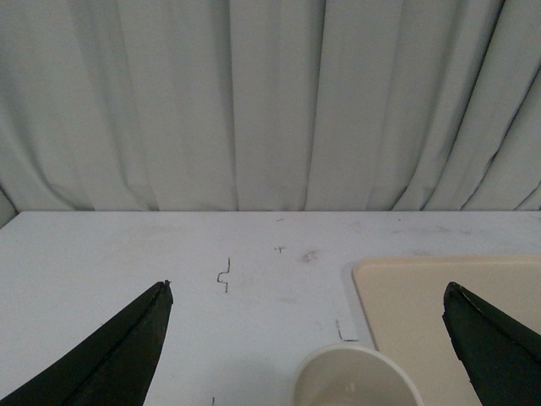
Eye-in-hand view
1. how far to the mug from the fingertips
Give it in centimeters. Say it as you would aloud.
twenty-three centimetres
